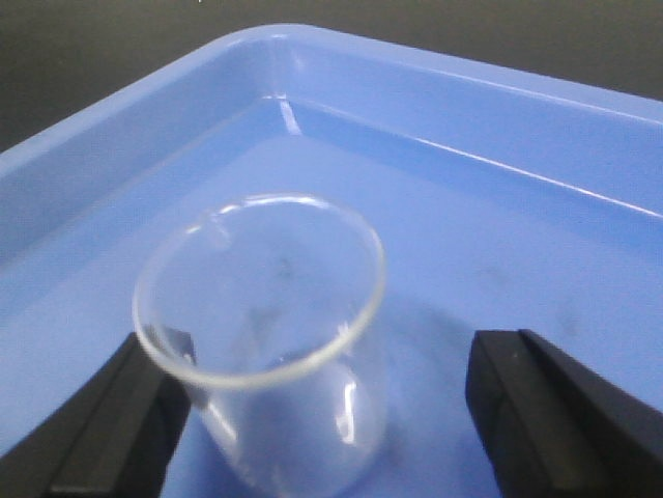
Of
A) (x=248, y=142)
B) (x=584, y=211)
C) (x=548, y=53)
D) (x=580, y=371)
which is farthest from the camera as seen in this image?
(x=548, y=53)

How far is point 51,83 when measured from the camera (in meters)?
0.327

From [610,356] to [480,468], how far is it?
5.4 cm

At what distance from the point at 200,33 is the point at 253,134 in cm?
15.7

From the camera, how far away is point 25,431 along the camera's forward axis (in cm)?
15.1

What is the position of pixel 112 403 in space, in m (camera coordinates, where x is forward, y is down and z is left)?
(0.084, 0.027, 0.035)

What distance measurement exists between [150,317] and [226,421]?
2.7 cm

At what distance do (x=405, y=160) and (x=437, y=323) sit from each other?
0.083m

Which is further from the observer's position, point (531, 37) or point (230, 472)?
point (531, 37)

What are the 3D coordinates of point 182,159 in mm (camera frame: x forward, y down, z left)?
(235, -33, 68)

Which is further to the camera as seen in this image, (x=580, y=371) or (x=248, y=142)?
(x=248, y=142)

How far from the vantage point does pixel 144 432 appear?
0.081m

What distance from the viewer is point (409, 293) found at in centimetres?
17.5

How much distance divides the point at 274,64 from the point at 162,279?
0.167 metres

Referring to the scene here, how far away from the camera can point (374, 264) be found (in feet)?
0.397

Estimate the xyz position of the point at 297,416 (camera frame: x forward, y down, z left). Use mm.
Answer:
(109, 39, 7)

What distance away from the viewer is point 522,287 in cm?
17.2

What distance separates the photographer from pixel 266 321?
0.148 metres

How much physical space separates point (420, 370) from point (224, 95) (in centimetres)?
16.0

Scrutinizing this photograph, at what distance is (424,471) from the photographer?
0.134m

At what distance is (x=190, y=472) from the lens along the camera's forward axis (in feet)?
0.457

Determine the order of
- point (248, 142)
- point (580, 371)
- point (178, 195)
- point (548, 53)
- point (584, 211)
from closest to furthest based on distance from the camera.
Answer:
1. point (580, 371)
2. point (584, 211)
3. point (178, 195)
4. point (248, 142)
5. point (548, 53)

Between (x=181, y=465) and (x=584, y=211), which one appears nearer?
(x=181, y=465)
